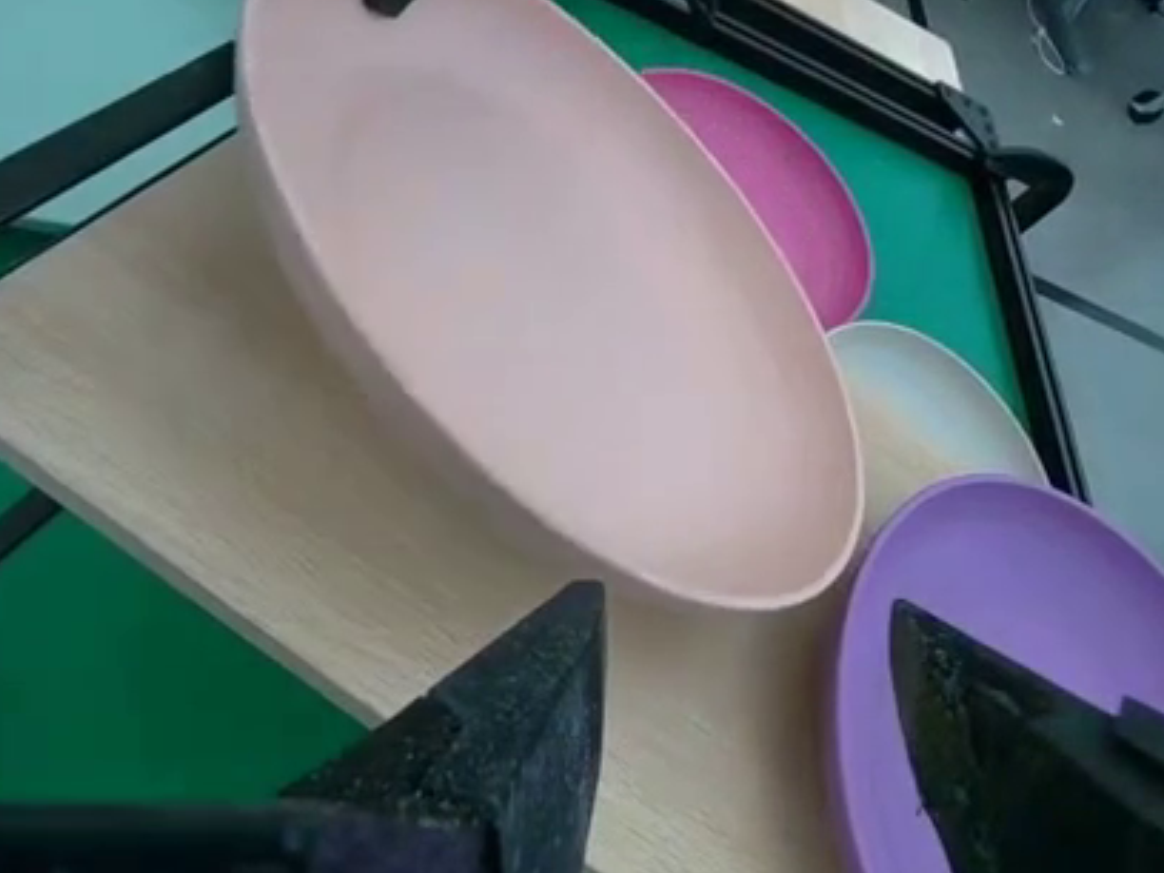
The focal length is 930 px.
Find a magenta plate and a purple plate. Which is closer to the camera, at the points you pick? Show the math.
Magenta plate: at (777, 166), depth ≈ 57.6 cm
Purple plate: at (994, 549), depth ≈ 30.7 cm
Depths: 30.7 < 57.6
Answer: purple plate
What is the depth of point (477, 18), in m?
0.26
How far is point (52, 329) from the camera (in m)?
0.20
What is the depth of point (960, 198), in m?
0.72
